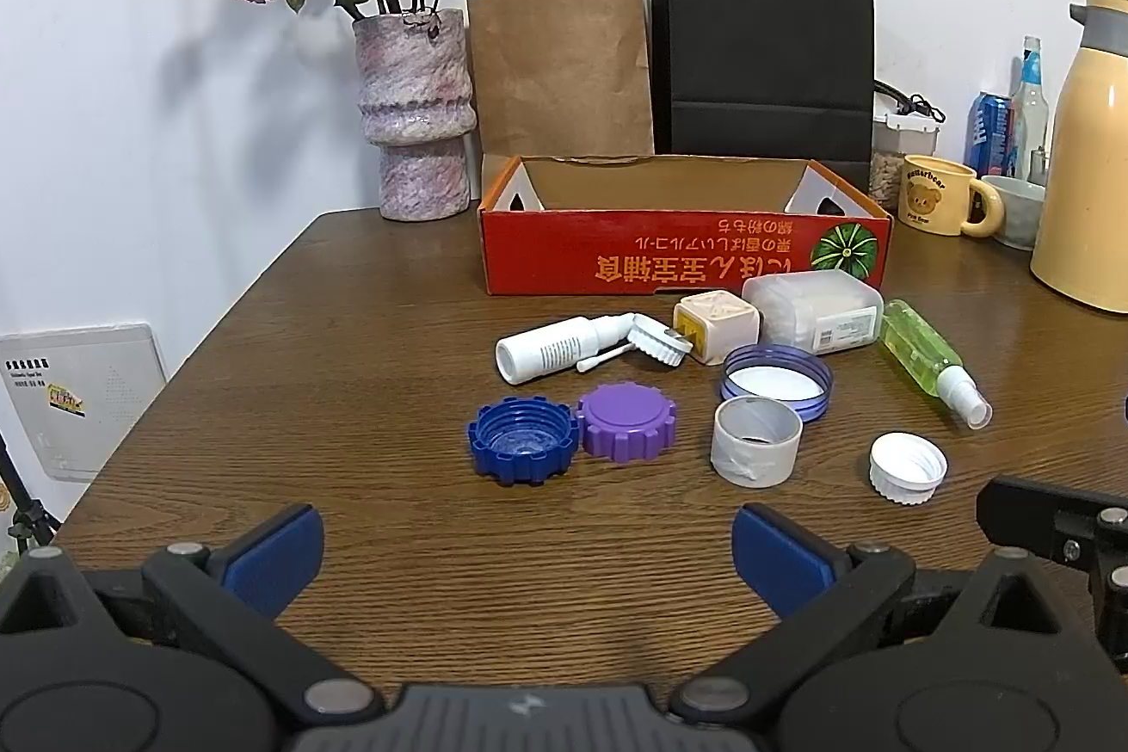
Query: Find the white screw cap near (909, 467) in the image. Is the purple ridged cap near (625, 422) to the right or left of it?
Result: left
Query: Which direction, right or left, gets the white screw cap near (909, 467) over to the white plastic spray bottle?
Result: left
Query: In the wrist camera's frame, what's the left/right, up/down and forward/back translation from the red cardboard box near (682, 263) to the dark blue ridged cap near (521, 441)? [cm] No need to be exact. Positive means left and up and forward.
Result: (12, -11, -17)
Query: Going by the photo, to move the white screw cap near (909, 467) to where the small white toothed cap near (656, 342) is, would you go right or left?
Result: left
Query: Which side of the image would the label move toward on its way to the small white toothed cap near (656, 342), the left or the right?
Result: left
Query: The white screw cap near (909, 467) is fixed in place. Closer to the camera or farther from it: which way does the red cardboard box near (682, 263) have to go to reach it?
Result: closer
